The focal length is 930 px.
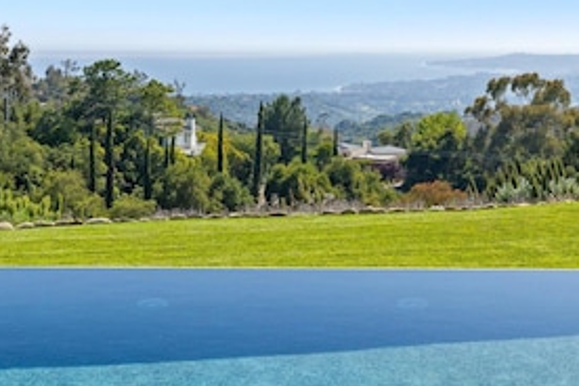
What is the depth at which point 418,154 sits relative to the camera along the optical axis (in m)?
48.3

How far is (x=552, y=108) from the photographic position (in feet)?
146

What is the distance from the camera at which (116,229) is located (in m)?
11.8

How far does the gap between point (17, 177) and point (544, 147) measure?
78.3 feet

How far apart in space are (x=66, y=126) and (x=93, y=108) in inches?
62.2

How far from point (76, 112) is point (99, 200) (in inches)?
540

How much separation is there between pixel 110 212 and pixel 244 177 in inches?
529

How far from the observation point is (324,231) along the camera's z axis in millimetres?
11082

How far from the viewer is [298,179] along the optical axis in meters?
36.5

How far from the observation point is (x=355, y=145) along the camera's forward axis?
7790cm

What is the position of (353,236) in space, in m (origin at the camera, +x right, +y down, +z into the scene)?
(0.72, 0.47, 10.61)

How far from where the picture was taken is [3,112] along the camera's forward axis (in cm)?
4259

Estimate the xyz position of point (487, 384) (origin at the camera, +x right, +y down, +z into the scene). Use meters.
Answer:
(1.02, 0.99, 4.97)

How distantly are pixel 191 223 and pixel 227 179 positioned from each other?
863 inches

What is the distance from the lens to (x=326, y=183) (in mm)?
36429

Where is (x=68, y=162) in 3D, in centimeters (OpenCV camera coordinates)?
(-851, -118, 3537)

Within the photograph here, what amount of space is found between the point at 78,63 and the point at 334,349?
46.5 metres

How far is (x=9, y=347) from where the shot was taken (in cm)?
570
